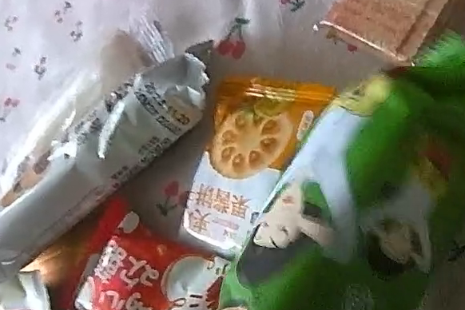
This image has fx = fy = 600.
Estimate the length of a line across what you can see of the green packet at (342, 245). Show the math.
Physical size ≈ 3.6 cm
Edges: (267, 206), (426, 289)
Apparent size = √((426 - 267)² + (289 - 206)²) = 179 px
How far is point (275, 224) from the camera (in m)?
0.116
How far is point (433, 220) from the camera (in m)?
0.120
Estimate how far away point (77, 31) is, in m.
0.291
